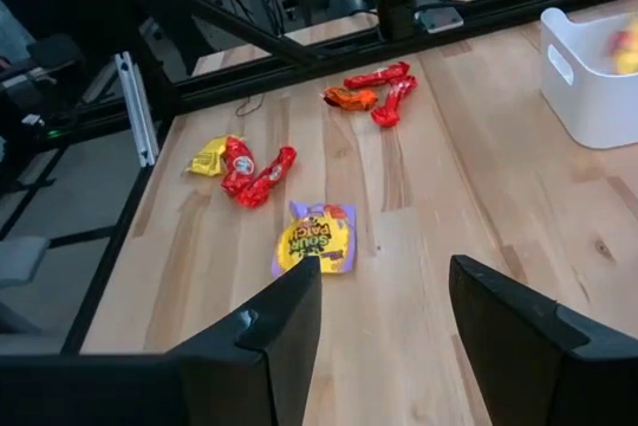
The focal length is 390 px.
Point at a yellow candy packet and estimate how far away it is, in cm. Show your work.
Location: (320, 234)
Edges: (279, 239), (355, 239)
Size in the image = 355 - 279 = 76 px
Physical size ≈ 6.9 cm
Depth = focal length × physical size / size in the image = 390 × 6.9 / 76 = 35.4 cm
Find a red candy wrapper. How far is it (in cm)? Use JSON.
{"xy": [386, 117], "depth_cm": 44.2}
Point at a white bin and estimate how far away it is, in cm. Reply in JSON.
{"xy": [617, 110], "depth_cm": 31.5}
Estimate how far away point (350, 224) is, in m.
0.358
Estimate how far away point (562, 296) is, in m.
0.273
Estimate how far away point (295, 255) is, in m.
0.337
